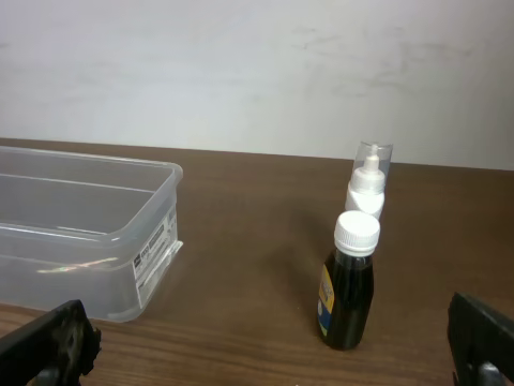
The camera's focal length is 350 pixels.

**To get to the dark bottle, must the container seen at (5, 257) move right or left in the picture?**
right

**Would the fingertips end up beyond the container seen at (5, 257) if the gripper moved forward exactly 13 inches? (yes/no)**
yes

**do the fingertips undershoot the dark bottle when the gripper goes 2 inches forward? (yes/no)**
yes

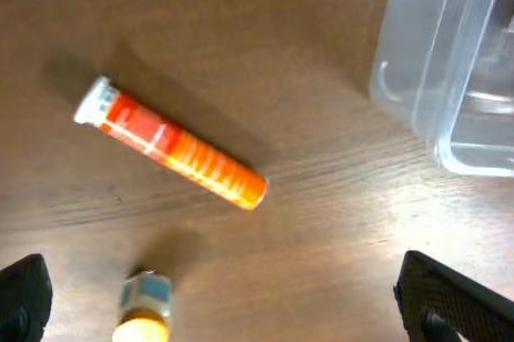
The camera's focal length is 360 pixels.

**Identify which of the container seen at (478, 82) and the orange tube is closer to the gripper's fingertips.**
the orange tube

